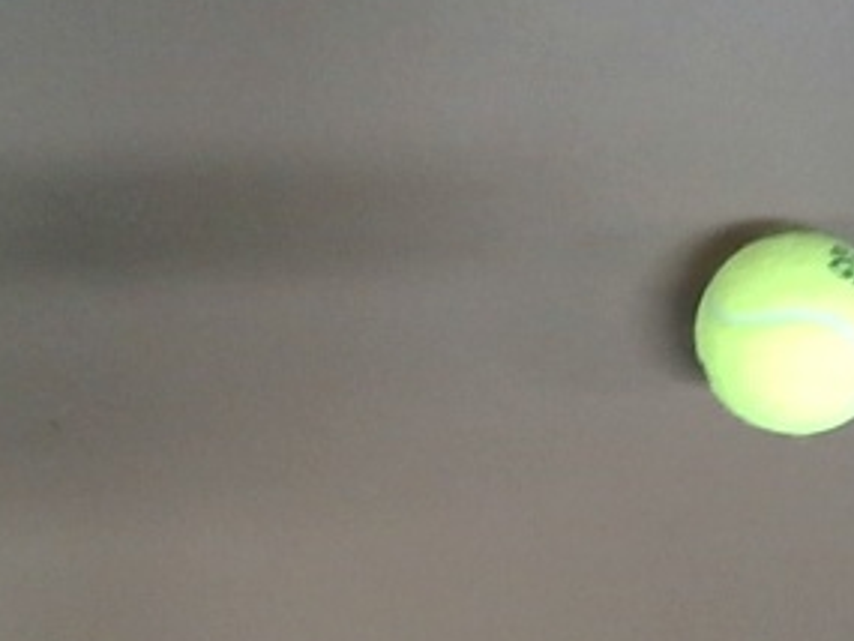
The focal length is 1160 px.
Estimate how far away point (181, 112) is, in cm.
39.0
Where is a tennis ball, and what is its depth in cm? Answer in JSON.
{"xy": [792, 313], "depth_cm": 36.9}
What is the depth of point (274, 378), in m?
0.439
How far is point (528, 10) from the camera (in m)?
0.376
